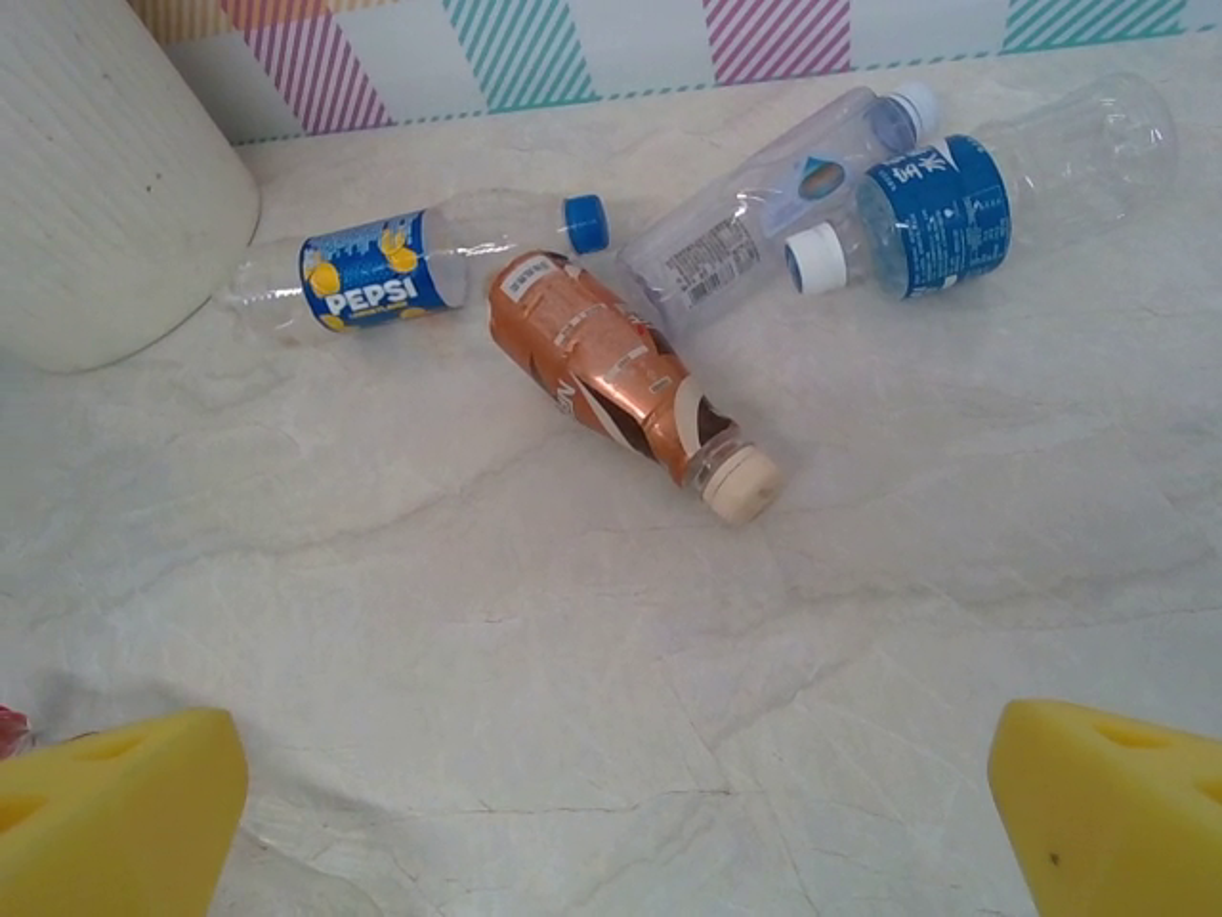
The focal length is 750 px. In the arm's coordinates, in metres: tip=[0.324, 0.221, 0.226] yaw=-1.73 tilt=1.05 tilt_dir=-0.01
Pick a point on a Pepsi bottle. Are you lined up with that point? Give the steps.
Pepsi bottle: pixel (373, 274)
Going straight down, the gripper lands at: (766, 870)
Offset right in the image ≈ -0.172 m
Offset up in the image ≈ 0.290 m
Image right, in the arm's axes = (cos(yaw), sin(yaw)) = (cos(-1.73), sin(-1.73)) = (-0.159, -0.987)
Image up, in the arm's axes = (-sin(yaw), cos(yaw)) = (0.987, -0.159)
Move = offset right · image right + offset up · image up = -0.172 · (-0.159, -0.987) + 0.290 · (0.987, -0.159) = (0.314, 0.124) m
New position = tip + move = (0.324, 0.221) + (0.314, 0.124) = (0.638, 0.345) m
Length of the move = √(0.314² + 0.124²) = 0.338 m
Lined up (within 0.02 m)? 0.338 ≥ 0.02, so no
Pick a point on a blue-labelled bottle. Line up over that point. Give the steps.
Blue-labelled bottle: pixel (974, 182)
Going straight down, the gripper lands at: (766, 870)
Offset right in the image ≈ 0.125 m
Offset up in the image ≈ 0.248 m
Image right, in the arm's axes = (cos(yaw), sin(yaw)) = (cos(-1.73), sin(-1.73)) = (-0.159, -0.987)
Image up, in the arm's axes = (-sin(yaw), cos(yaw)) = (0.987, -0.159)
Move = offset right · image right + offset up · image up = 0.125 · (-0.159, -0.987) + 0.248 · (0.987, -0.159) = (0.225, -0.163) m
New position = tip + move = (0.324, 0.221) + (0.225, -0.163) = (0.549, 0.058) m
Length of the move = √(0.225² + (-0.163)²) = 0.278 m
Lined up already (within 0.02 m)? 0.278 ≥ 0.02, so no
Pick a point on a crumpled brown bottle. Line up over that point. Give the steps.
Crumpled brown bottle: pixel (602, 373)
Going straight down, the gripper lands at: (766, 870)
Offset right in the image ≈ -0.043 m
Offset up in the image ≈ 0.192 m
Image right, in the arm's axes = (cos(yaw), sin(yaw)) = (cos(-1.73), sin(-1.73)) = (-0.159, -0.987)
Image up, in the arm's axes = (-sin(yaw), cos(yaw)) = (0.987, -0.159)
Move = offset right · image right + offset up · image up = -0.043 · (-0.159, -0.987) + 0.192 · (0.987, -0.159) = (0.196, 0.012) m
New position = tip + move = (0.324, 0.221) + (0.196, 0.012) = (0.520, 0.233) m
Length of the move = √(0.196² + 0.012²) = 0.196 m
Lined up already (within 0.02 m)? 0.196 ≥ 0.02, so no
